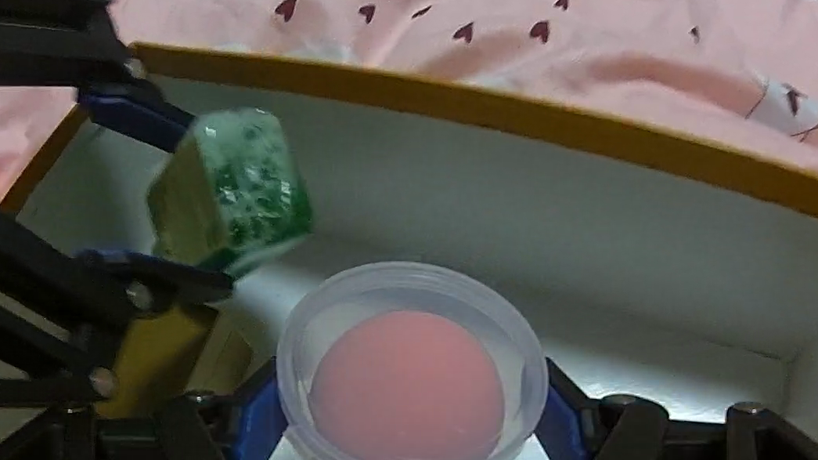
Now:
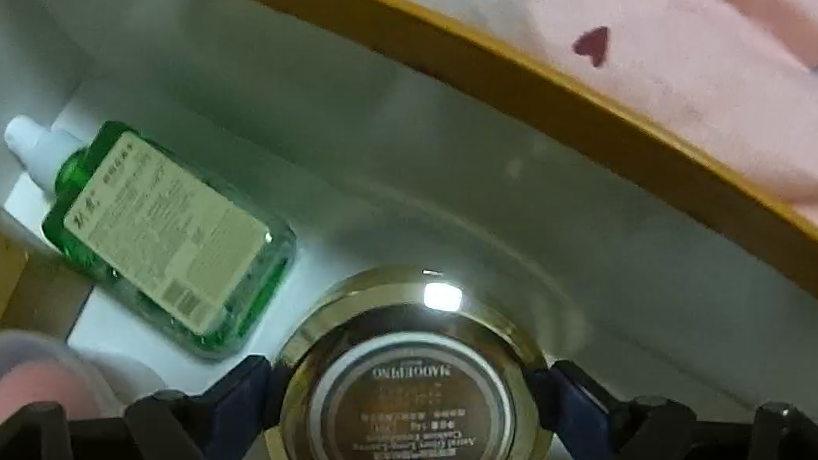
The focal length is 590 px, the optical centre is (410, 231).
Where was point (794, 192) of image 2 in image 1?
hidden
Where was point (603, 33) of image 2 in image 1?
hidden
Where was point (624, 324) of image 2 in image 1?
[650, 305]
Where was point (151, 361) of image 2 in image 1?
hidden
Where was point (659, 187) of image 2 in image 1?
[625, 157]
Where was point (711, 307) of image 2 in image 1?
[691, 244]
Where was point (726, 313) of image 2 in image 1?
[702, 244]
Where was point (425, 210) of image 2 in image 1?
[498, 252]
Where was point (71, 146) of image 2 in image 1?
hidden
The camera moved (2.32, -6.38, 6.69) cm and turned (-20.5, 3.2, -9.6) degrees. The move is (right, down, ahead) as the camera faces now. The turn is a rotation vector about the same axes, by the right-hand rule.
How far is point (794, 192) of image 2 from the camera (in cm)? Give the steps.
In image 1: hidden, so can't triangulate
Depth ≈ 15.1 cm
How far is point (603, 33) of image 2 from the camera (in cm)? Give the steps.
In image 1: hidden, so can't triangulate
Depth ≈ 15.6 cm
